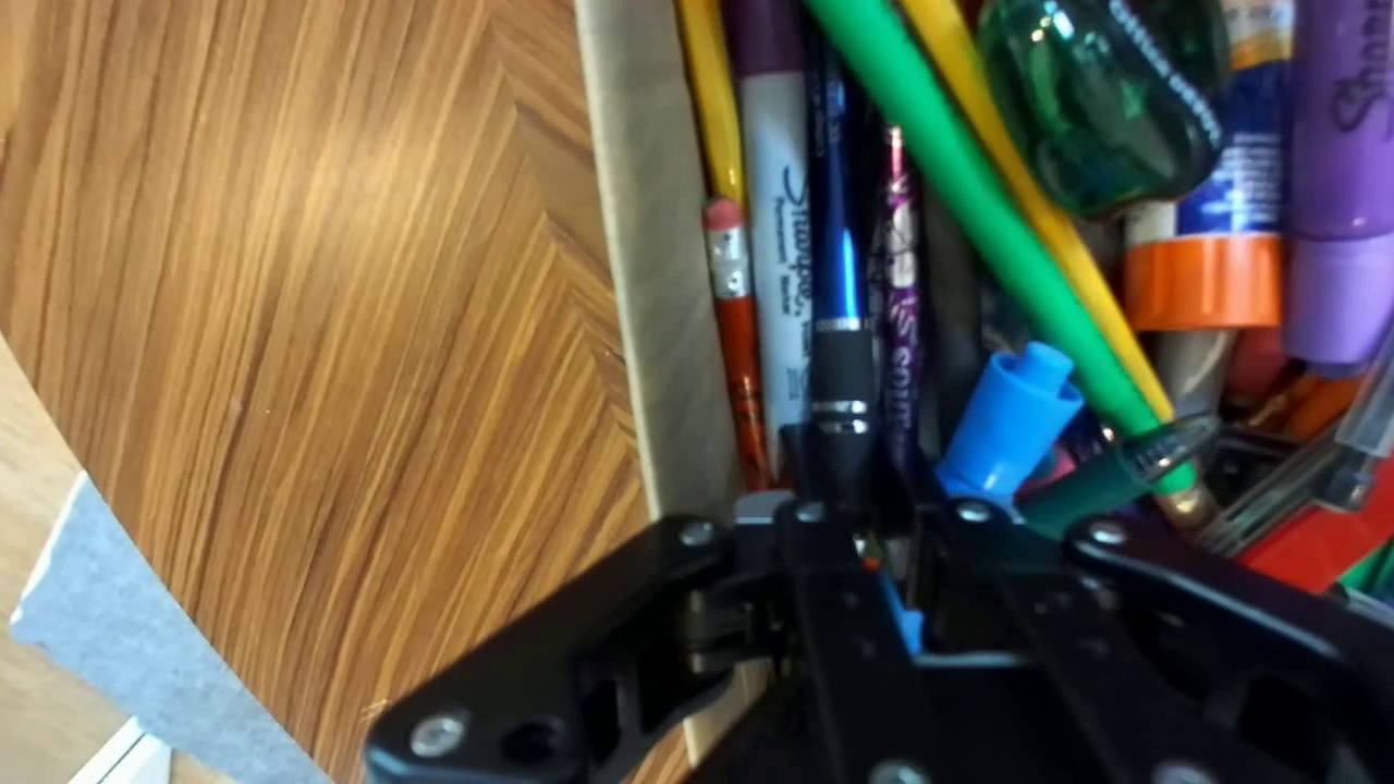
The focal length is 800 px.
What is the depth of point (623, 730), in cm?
10.2
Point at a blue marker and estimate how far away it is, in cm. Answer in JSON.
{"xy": [1024, 406], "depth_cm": 14.5}
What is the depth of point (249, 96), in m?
0.21
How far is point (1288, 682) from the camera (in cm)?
9.7
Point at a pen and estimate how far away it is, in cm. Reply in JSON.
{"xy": [767, 50], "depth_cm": 15.1}
